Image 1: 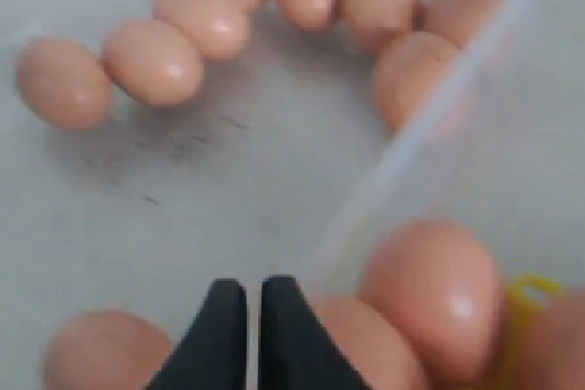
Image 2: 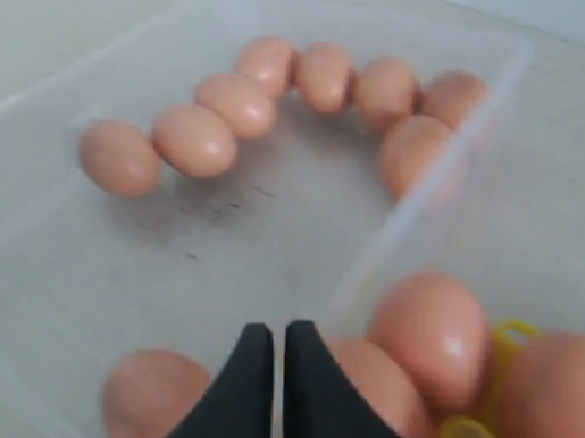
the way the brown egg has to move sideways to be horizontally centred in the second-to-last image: right.
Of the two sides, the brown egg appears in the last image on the left.
